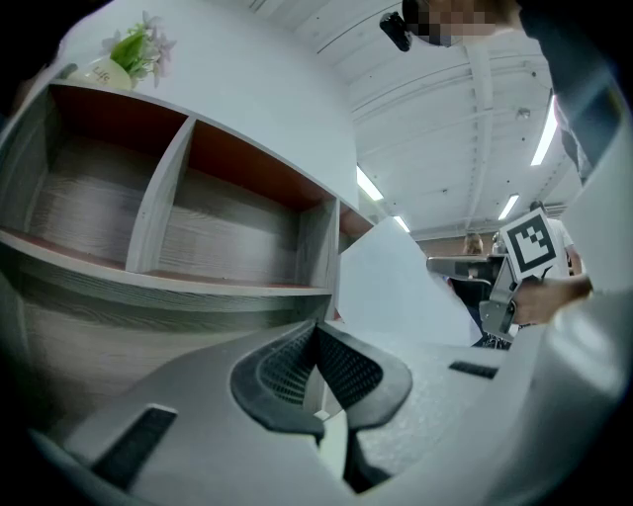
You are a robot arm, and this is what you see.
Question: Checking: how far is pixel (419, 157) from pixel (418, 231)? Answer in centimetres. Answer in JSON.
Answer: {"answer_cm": 333.5}

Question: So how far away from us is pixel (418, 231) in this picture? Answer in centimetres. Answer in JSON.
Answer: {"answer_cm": 440.4}

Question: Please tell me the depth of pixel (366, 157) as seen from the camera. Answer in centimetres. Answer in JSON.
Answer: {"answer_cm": 197.8}

